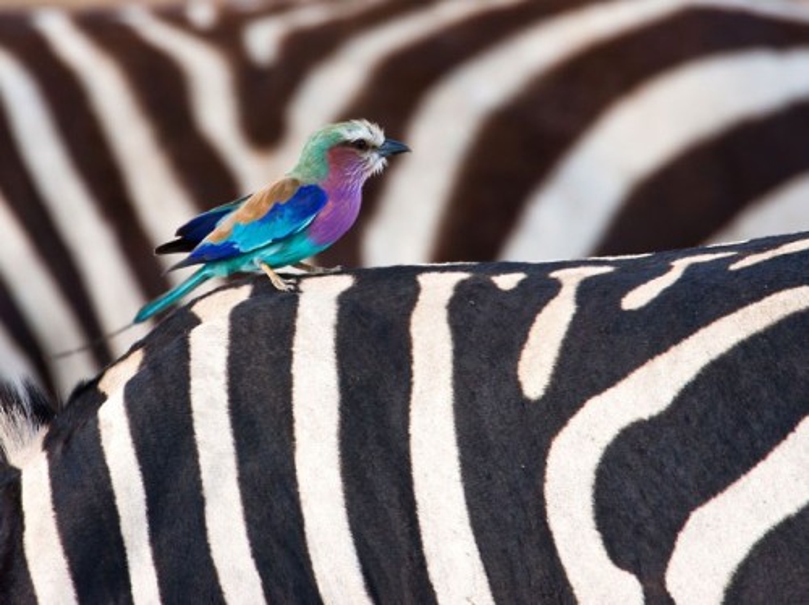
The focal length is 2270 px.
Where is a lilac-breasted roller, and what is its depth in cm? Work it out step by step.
Pixel: (283, 211)
Endpoints: (135, 317), (390, 139)
Span in pixels = sqrt((390 - 135)**2 + (317 - 139)**2) = 311 px
Physical span ~ 26.0 cm
Depth = focal length * physical span / span in pixels = 2270 * 26.0 / 311 = 189.8 cm
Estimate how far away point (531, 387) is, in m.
1.68
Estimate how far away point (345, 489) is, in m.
1.70
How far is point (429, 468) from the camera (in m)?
1.69
